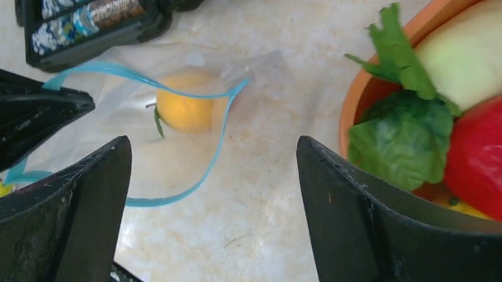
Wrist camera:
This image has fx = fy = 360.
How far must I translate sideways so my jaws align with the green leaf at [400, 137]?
right: 11.6 cm

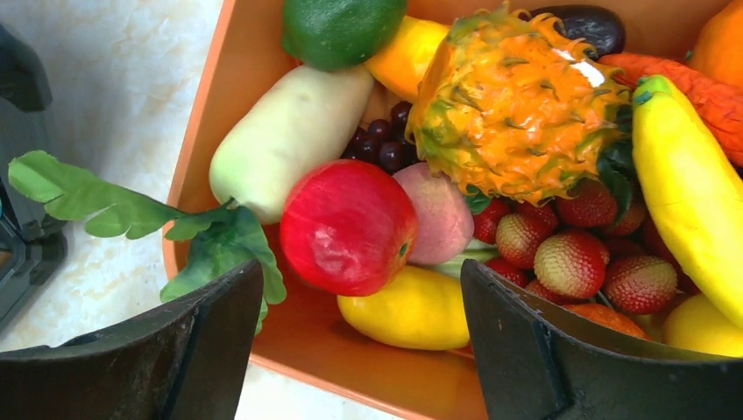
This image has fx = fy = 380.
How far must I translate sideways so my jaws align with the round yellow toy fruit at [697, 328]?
right: 16.8 cm

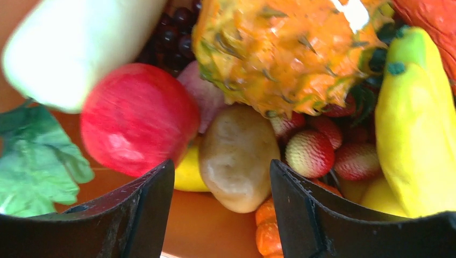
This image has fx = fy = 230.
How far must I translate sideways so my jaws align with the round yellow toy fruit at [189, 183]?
left: 3.2 cm

